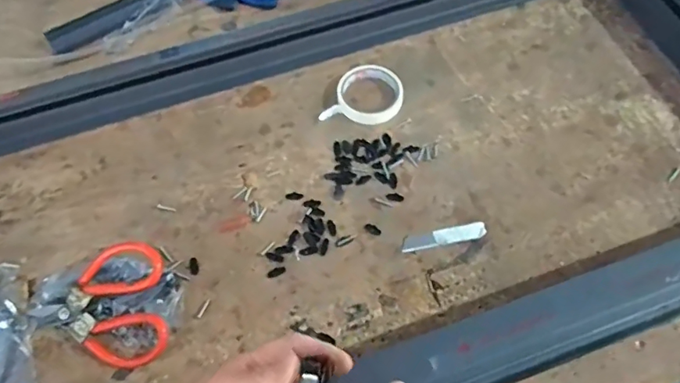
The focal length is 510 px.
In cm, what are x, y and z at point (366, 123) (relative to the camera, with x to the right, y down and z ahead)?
(3.7, -9.5, 70.2)

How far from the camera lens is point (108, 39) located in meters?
0.791

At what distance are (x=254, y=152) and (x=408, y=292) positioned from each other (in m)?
0.277

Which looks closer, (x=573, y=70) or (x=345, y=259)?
(x=345, y=259)

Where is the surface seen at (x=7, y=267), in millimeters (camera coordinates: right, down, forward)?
(-402, 92, 613)

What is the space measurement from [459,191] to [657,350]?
27.7cm

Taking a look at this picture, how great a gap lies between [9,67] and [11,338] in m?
0.434

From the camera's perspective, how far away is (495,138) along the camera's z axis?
0.686 metres

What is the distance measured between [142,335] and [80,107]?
34.7 cm

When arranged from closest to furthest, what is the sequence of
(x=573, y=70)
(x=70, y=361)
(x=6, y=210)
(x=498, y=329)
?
(x=498, y=329)
(x=70, y=361)
(x=6, y=210)
(x=573, y=70)

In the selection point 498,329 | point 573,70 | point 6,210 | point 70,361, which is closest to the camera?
point 498,329

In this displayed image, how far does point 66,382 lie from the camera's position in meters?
0.562

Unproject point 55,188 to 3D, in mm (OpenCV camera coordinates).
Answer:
(-380, -4, 675)

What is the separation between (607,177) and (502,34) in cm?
26.7

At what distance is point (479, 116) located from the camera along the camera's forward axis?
0.705 meters

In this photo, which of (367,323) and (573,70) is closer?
(367,323)

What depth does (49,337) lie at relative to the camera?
58.5 centimetres

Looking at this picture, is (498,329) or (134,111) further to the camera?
(134,111)

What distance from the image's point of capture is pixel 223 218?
2.110 feet

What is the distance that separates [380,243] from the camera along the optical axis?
623 mm

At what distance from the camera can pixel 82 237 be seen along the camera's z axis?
647mm

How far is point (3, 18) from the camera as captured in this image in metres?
0.840

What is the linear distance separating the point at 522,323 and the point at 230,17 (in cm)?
61.6
